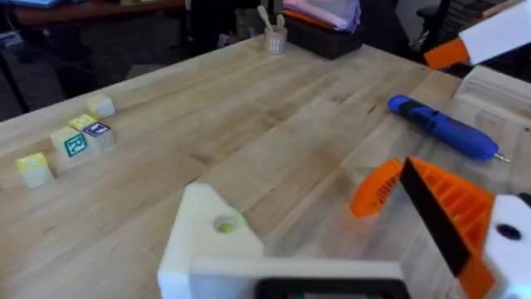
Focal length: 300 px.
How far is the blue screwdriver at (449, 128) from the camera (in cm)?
54.0
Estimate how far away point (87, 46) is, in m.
2.49
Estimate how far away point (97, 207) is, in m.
0.38
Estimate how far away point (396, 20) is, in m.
1.64
